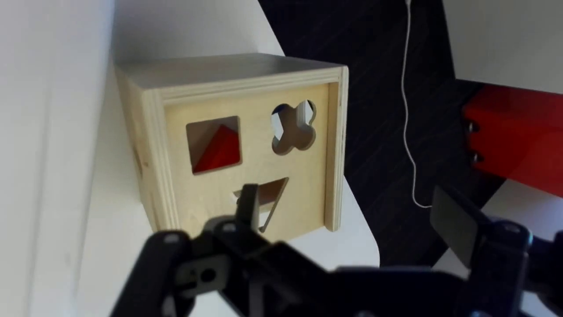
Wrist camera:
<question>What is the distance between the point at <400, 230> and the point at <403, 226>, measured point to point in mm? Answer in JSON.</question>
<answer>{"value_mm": 32}</answer>
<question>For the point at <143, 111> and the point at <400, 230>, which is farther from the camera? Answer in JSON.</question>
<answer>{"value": "point at <400, 230>"}</answer>
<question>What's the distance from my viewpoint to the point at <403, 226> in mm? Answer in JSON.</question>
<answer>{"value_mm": 2003}</answer>
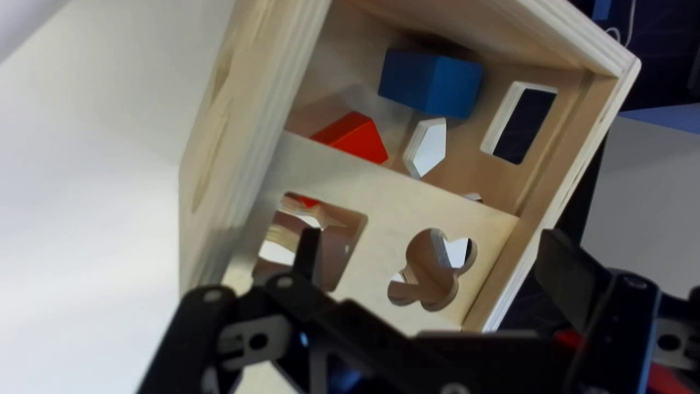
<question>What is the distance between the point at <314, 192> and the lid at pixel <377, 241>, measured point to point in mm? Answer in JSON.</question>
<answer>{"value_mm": 36}</answer>
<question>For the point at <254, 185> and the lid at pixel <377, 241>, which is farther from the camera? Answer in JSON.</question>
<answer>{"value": "lid at pixel <377, 241>"}</answer>
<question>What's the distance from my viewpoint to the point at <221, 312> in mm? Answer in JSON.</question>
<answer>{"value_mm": 100}</answer>
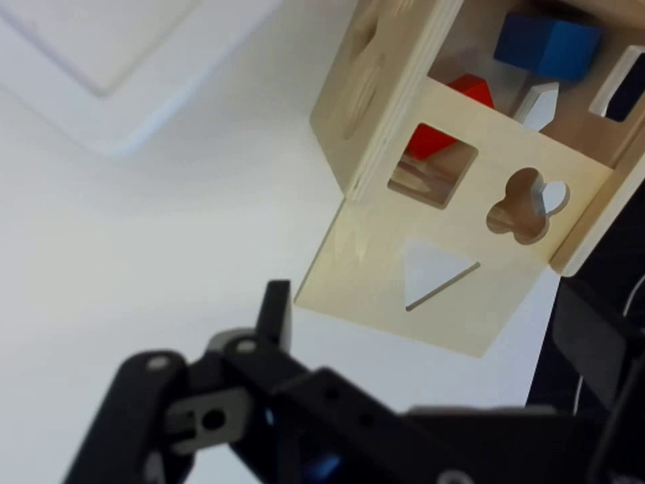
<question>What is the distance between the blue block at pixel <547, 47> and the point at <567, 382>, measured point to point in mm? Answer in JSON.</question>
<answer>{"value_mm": 1609}</answer>
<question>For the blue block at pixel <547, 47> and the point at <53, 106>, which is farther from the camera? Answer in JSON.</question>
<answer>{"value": "blue block at pixel <547, 47>"}</answer>
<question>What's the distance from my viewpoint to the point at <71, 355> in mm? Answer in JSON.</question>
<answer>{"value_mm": 389}</answer>
